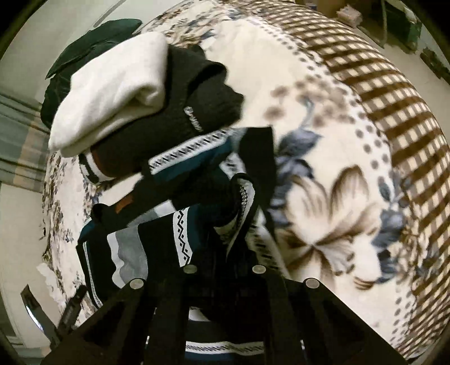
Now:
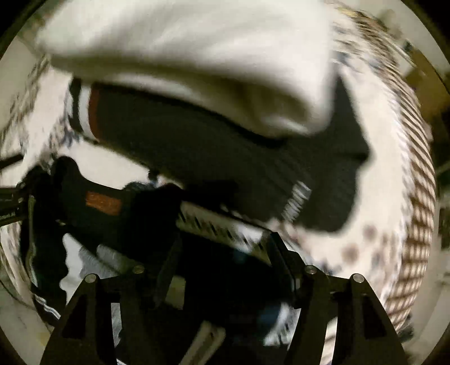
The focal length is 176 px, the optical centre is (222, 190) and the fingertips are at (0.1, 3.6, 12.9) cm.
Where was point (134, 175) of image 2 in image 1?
[135, 179]
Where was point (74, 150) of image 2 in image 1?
[102, 200]
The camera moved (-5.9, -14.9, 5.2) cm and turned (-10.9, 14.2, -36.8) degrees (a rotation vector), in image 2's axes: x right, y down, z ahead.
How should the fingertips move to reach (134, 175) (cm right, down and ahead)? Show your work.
Same point in image 1: (135, 179)
Lens distortion: too large to triangulate
Depth by eye ≈ 15.6 cm
Right of the camera ≈ -8.6 cm
Down from the camera ≈ -1.4 cm
Offset = (right, down, depth) - fingertips = (-8.6, -1.4, 15.6) - (0.1, 3.6, 12.9) = (-8.7, -5.0, 2.7) cm
Between the fingers? no
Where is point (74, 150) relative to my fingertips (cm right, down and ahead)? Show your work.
Same point in image 1: (102, 200)
Lens distortion: too large to triangulate
Depth by eye ≈ 17.0 cm
Right of the camera ≈ -20.2 cm
Down from the camera ≈ -5.4 cm
Offset = (right, down, depth) - fingertips = (-20.2, -5.4, 17.0) - (0.1, 3.6, 12.9) = (-20.3, -9.0, 4.1) cm
Between the fingers? no
